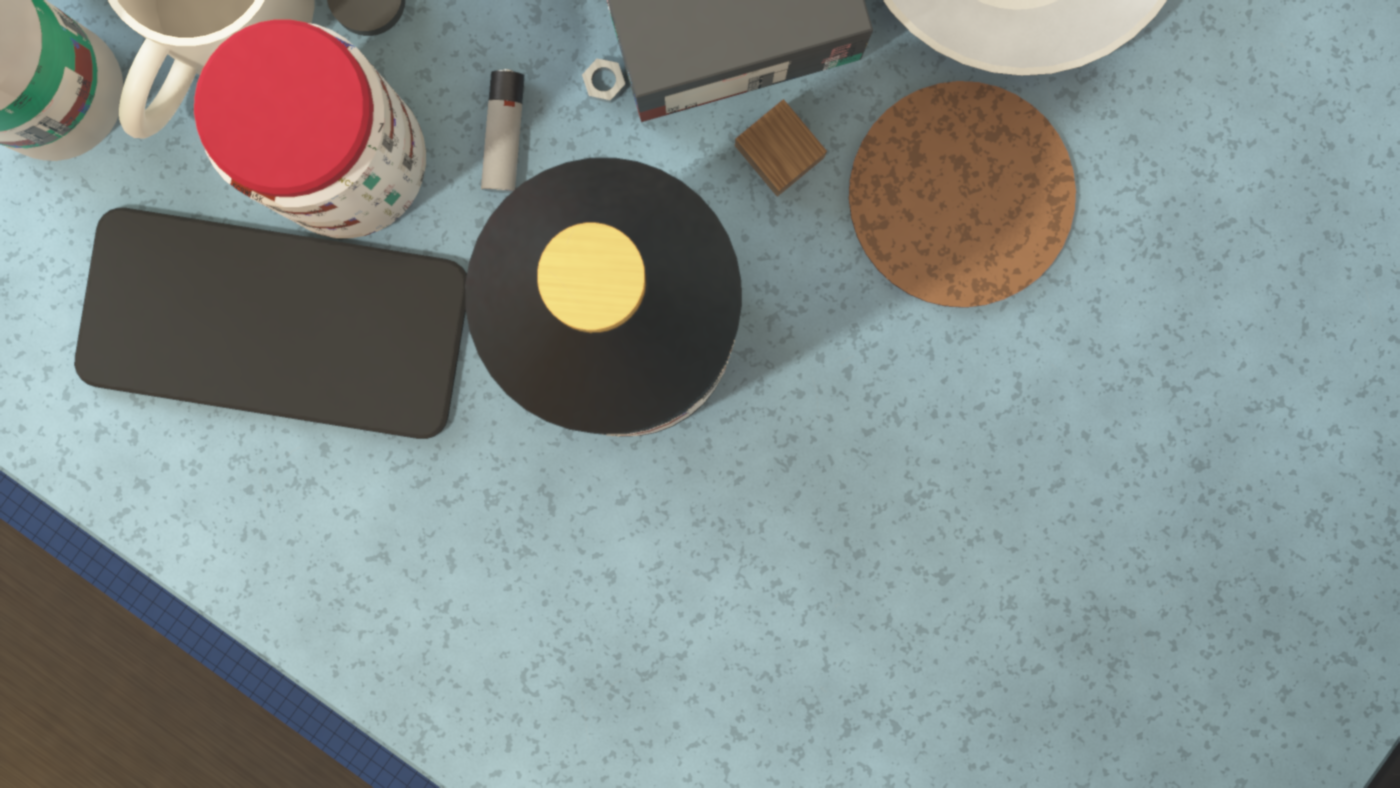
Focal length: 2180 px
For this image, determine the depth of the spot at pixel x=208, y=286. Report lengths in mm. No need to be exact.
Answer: Approx. 917 mm
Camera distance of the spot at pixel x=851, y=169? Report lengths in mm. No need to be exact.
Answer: Approx. 926 mm
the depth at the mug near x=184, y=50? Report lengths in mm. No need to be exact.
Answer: Approx. 854 mm
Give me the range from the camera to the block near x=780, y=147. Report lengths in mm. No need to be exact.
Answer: Approx. 904 mm
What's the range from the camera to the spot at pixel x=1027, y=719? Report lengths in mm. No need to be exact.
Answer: Approx. 921 mm
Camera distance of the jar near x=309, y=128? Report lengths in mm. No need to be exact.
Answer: Approx. 779 mm
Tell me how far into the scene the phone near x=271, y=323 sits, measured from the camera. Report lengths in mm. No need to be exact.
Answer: Approx. 916 mm
